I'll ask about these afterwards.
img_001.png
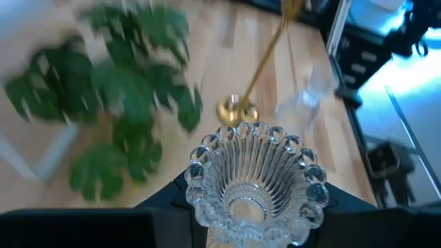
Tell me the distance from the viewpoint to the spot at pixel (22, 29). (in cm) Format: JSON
{"answer_cm": 33.8}
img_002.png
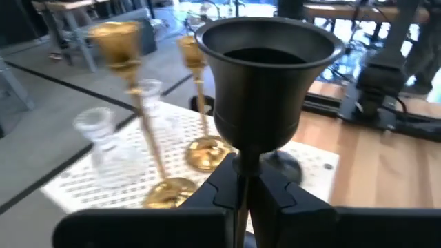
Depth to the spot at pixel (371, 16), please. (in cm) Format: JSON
{"answer_cm": 145.3}
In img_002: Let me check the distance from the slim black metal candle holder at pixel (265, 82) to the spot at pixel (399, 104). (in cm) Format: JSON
{"answer_cm": 70.0}
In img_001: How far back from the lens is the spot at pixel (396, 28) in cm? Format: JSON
{"answer_cm": 64.2}
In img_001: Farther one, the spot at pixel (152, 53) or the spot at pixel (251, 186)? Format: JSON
{"answer": "spot at pixel (152, 53)"}
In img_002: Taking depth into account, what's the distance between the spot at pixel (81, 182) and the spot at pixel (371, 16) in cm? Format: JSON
{"answer_cm": 183.1}
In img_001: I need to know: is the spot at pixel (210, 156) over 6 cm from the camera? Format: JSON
{"answer": true}
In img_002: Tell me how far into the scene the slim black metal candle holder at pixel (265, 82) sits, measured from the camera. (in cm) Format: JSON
{"answer_cm": 6.2}
